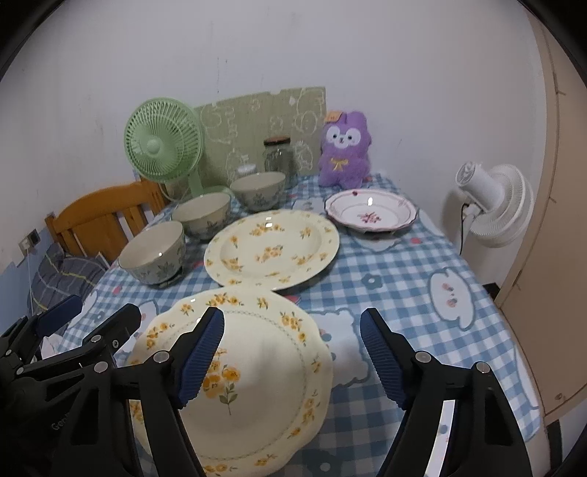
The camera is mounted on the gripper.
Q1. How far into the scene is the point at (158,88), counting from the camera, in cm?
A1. I'd say 47.3 centimetres.

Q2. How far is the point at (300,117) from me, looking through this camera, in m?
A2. 0.560 metres, roughly.

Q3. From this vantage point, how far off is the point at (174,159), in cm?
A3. Maybe 42.2 centimetres.

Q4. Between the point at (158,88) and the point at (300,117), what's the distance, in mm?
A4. I'd say 467 millimetres.

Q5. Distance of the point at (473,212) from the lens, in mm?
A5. I'd say 521 millimetres.

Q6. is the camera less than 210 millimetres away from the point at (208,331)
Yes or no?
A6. Yes.

